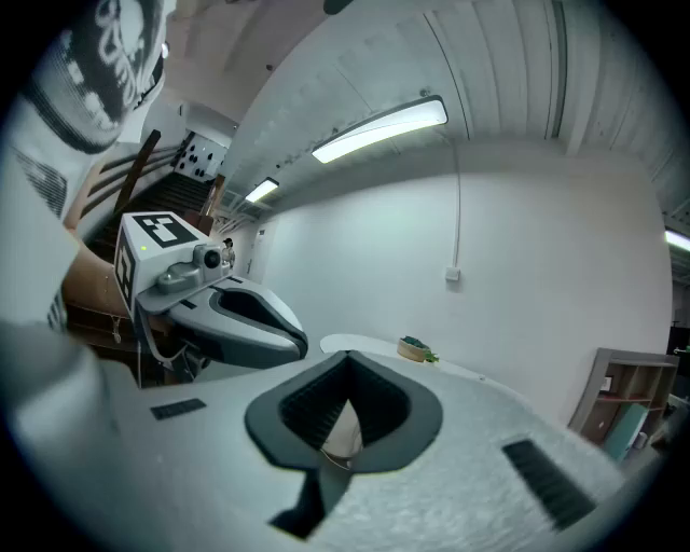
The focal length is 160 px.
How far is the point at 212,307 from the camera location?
0.09m

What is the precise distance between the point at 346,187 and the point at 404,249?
1.25m

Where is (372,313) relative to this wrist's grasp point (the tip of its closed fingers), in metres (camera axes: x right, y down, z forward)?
(0.236, 0.304, 1.271)

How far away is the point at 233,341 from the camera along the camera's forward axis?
0.254 feet

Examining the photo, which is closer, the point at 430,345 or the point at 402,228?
the point at 430,345

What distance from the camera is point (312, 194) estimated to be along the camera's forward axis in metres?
2.53

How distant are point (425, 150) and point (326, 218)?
1.43 metres

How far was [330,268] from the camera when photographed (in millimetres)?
1839

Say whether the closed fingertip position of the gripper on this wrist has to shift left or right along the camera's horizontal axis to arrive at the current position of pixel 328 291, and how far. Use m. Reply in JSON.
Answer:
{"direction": "left", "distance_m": 0.192}

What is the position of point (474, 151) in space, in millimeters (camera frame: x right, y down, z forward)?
(1140, -1071, 1008)

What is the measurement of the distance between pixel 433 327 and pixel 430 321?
4.4 cm

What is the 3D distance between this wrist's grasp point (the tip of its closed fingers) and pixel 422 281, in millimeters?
1207

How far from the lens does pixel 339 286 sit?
66.95 inches

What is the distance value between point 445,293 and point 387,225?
0.79 m

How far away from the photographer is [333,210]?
204.4cm

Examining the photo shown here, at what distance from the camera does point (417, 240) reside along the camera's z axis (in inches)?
49.26

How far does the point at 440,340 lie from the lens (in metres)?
0.98

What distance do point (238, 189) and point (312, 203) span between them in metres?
2.21

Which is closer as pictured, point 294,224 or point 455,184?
point 455,184

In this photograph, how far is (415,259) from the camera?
4.044ft

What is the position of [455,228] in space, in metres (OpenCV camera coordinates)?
(0.823, -0.333, 1.066)

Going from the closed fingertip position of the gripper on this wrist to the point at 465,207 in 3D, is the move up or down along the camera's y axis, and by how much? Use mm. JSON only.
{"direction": "up", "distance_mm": 550}

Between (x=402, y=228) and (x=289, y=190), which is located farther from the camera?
(x=289, y=190)

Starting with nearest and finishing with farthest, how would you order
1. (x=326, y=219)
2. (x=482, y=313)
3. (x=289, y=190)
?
(x=482, y=313) < (x=326, y=219) < (x=289, y=190)

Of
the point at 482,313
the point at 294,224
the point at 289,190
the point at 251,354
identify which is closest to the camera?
the point at 251,354

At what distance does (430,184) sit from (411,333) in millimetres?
1276

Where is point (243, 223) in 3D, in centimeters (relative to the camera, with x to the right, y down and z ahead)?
(-345.3, -162.8, 479.8)
